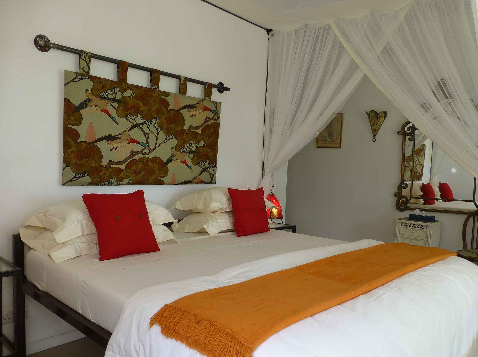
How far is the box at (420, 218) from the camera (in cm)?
305.4
